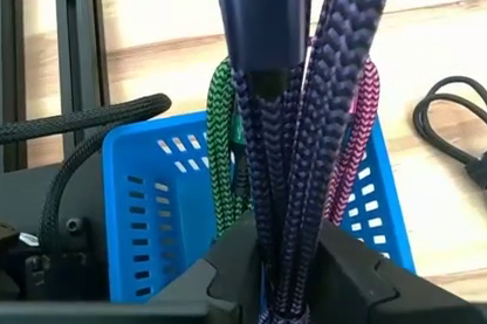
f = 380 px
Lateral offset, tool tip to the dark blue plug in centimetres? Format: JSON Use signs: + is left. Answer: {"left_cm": 0.9}
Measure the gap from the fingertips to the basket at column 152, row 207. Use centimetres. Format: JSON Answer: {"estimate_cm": 10.3}
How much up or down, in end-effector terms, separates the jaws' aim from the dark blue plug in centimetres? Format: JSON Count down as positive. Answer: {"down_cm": -5.6}
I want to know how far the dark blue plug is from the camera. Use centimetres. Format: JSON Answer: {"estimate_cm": 5.5}
